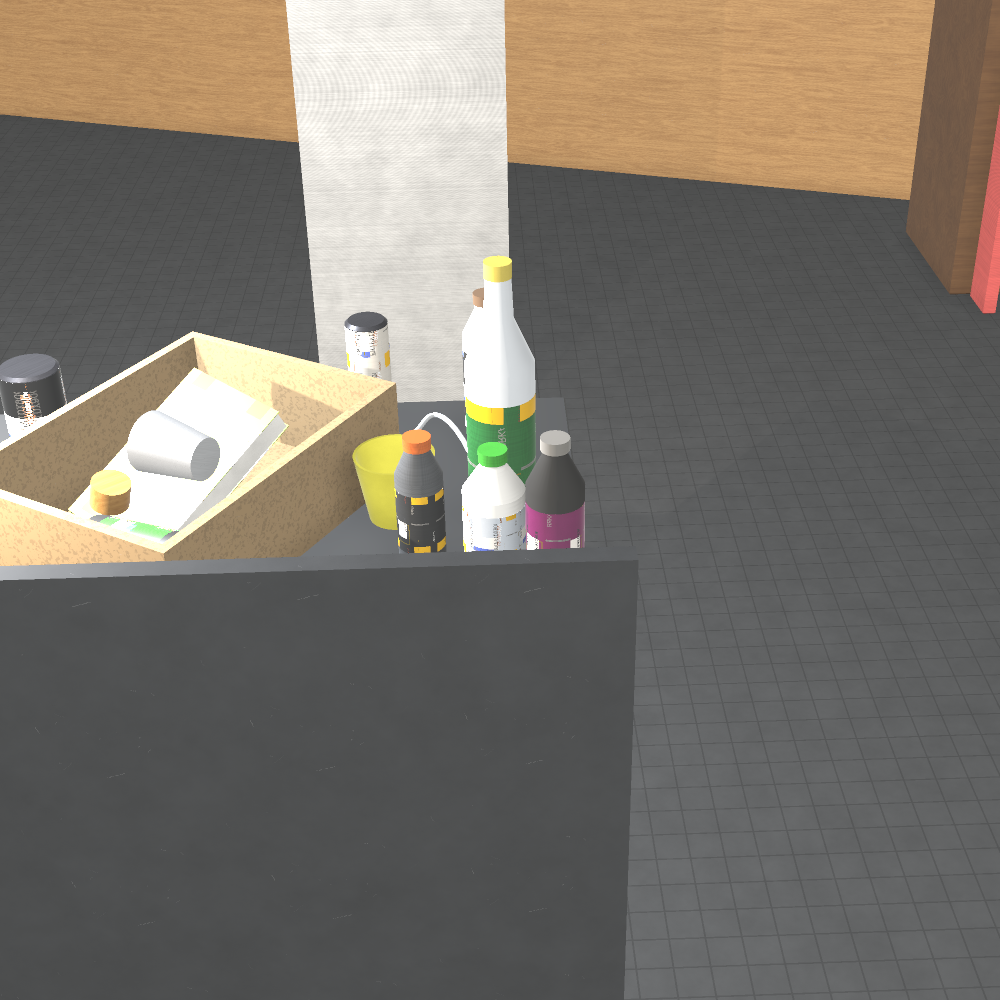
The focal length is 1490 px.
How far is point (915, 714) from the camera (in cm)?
247.2
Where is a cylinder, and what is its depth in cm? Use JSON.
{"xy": [110, 492], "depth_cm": 154.6}
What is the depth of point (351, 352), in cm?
182.7
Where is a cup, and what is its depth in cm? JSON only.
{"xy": [171, 448], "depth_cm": 157.3}
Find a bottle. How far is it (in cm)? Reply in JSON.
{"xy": [500, 377], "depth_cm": 156.8}
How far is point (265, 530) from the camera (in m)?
1.55
